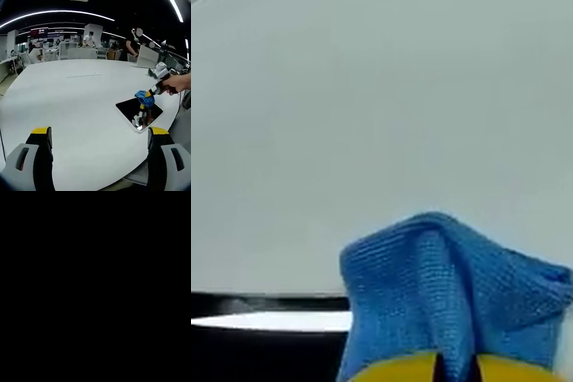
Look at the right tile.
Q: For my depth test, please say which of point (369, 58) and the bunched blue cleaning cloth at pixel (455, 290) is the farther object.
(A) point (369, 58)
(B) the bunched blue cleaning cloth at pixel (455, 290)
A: (A)
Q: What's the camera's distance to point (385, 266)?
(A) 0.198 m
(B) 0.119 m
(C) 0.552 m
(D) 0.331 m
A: (B)
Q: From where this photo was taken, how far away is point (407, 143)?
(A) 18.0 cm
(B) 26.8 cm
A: (A)
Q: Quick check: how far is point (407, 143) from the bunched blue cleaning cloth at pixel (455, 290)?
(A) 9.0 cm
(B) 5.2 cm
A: (A)
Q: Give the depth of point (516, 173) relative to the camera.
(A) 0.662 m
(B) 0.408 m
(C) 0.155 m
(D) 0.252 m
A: (C)
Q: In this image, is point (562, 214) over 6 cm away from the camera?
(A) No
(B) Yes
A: (B)
